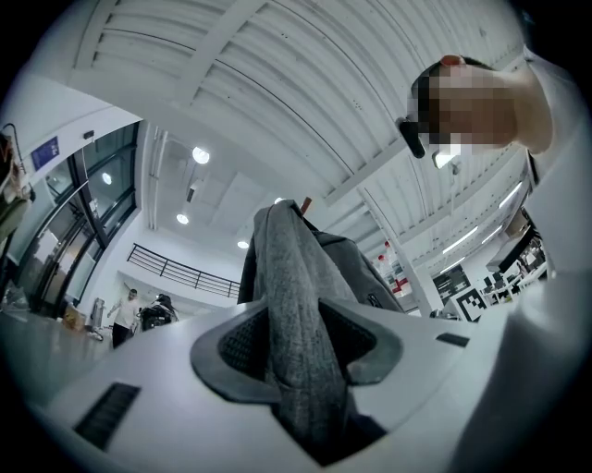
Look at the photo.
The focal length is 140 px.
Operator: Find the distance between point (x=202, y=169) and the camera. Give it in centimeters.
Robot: 361.1 cm.
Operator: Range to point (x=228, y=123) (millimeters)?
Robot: 1194 mm.
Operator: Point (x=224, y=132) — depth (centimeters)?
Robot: 125.9 cm.
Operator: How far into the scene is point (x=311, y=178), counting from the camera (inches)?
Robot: 72.5 in.
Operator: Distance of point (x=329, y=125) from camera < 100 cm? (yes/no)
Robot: No.
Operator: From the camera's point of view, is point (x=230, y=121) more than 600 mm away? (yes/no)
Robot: Yes.
